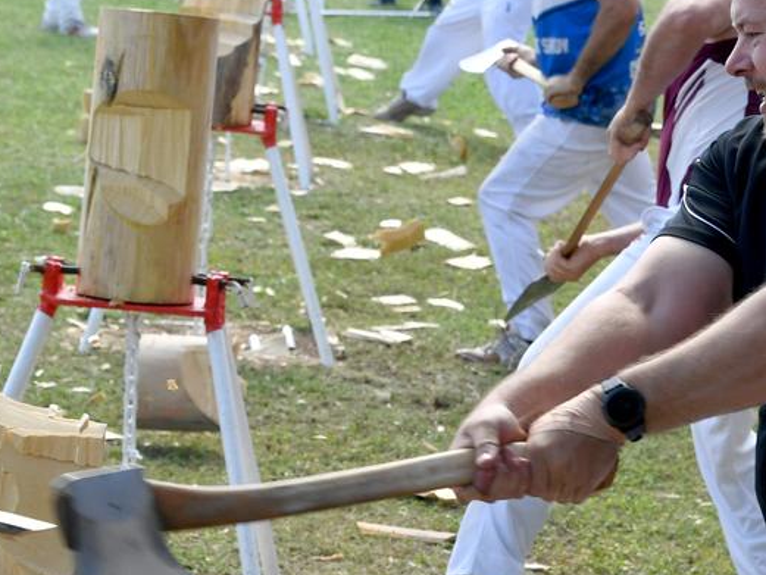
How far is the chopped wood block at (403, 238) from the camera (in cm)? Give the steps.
Endpoints: (377, 243), (425, 230)
Actual size ≈ 26.4 cm
Size in the image = √((425 − 377)² + (243 − 230)²) = 50 px
Focal length ≈ 1810 px
Distance = focal length × actual size / size in the image = 1810 × 26.4 / 50 = 955.7 cm
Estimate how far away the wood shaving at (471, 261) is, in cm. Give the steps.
Endpoints: (444, 263), (492, 263)
Actual size ≈ 24.9 cm
Size in the image = 492 − 444 = 48 px
Distance = focal length × actual size / size in the image = 1810 × 24.9 / 48 = 938.9 cm
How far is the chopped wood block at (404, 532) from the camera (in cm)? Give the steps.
Endpoints: (356, 527), (452, 539)
Actual size ≈ 32.2 cm
Size in the image = √((452 − 356)² + (539 − 527)²) = 97 px
Distance = focal length × actual size / size in the image = 1810 × 32.2 / 97 = 600.8 cm
